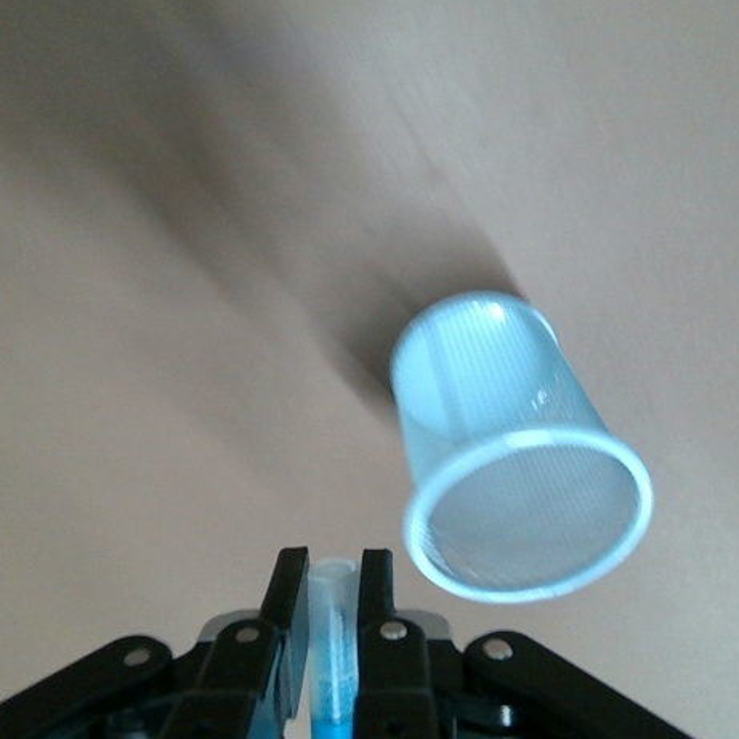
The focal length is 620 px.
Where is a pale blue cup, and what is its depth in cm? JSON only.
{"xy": [505, 537], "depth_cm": 26.3}
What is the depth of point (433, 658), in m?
0.12
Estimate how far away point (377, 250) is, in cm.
26.1
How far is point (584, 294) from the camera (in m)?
0.28
